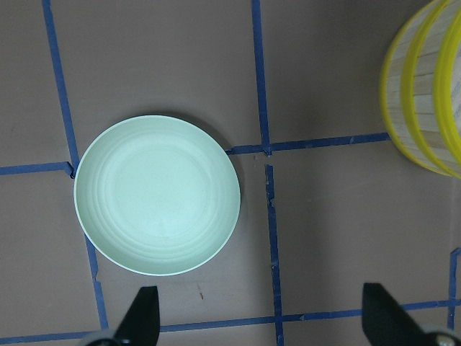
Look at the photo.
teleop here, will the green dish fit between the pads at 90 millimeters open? nope
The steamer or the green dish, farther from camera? the green dish
